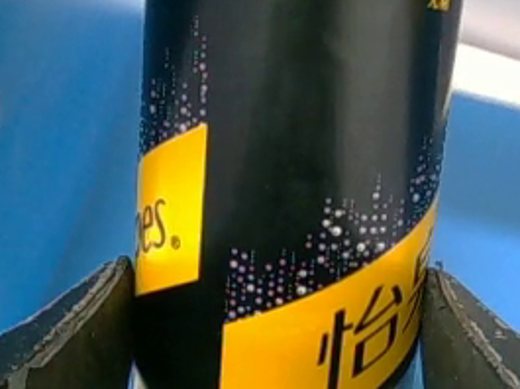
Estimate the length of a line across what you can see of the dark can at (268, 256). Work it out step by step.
True span ≈ 5.0 cm
Opposite edges: (139, 248), (424, 267)
Span in pixels = sqrt((424 - 139)^2 + (267 - 248)^2) = 286 px
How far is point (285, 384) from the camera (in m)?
0.13
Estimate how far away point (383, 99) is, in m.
0.12
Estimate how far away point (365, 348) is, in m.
0.13
